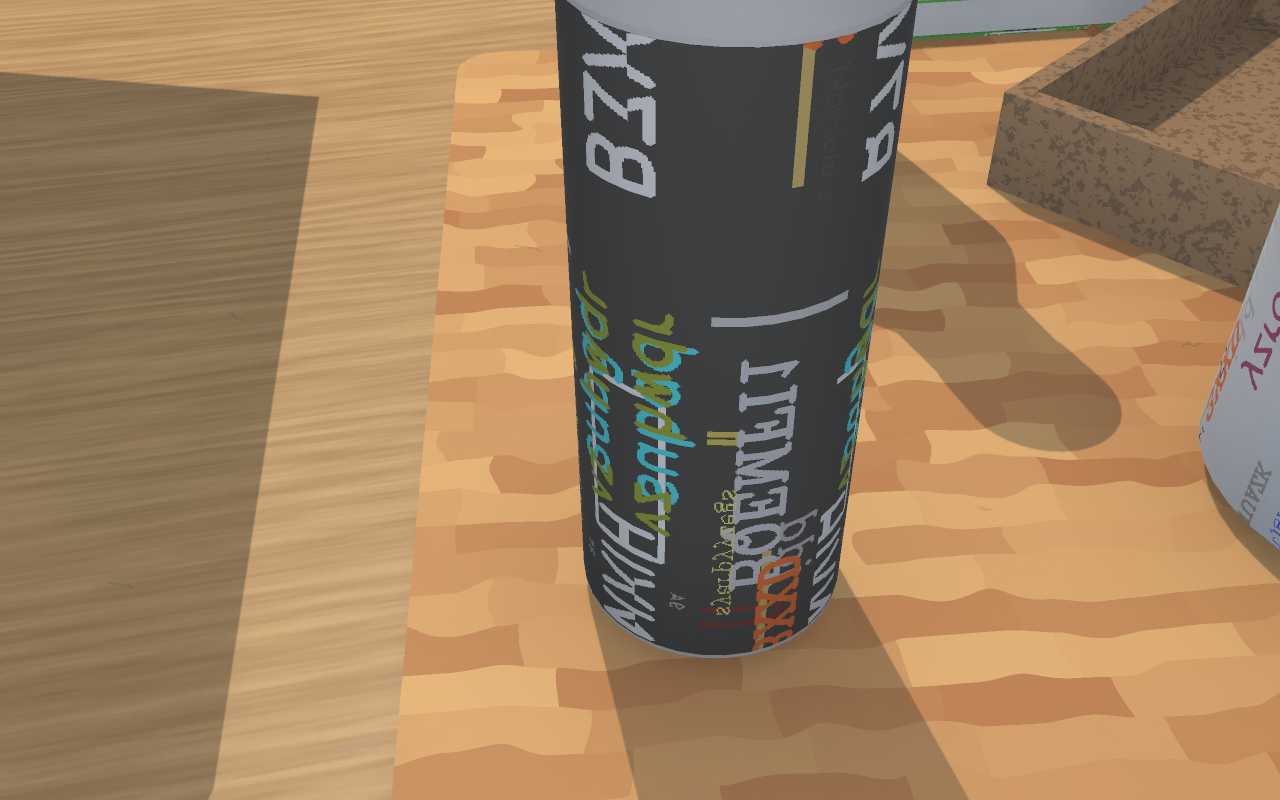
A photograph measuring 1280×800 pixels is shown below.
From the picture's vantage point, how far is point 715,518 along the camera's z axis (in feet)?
0.718

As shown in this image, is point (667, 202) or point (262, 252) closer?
point (667, 202)

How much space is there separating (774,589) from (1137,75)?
27.5 cm

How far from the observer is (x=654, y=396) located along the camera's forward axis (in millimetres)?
205

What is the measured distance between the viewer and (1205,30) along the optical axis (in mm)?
448

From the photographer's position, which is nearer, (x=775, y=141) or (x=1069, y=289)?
(x=775, y=141)

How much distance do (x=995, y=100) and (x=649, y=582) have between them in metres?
0.268

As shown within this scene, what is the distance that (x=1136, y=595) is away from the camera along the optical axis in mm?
260

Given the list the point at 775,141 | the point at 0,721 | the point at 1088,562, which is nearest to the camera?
the point at 775,141

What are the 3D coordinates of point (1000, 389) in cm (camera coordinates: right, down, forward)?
(8.9, -0.3, 31.2)

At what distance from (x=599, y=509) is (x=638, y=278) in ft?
0.190

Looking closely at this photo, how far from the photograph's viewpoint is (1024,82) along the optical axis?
14.66 inches

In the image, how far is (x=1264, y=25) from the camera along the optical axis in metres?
0.470

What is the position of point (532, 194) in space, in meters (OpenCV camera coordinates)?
(-0.033, -0.063, 0.385)

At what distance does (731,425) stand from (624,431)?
0.065 ft

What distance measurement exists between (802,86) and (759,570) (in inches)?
3.74

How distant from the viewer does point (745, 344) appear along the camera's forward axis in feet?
0.637

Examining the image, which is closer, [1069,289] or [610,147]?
[610,147]

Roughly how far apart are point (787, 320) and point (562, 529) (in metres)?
0.100

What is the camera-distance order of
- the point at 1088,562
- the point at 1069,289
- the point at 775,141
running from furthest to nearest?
the point at 1069,289
the point at 1088,562
the point at 775,141

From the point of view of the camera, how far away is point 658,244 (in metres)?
0.185

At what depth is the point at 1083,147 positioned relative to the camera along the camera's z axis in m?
0.358

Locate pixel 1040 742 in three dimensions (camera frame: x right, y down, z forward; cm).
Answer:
(7.4, 6.4, 23.3)
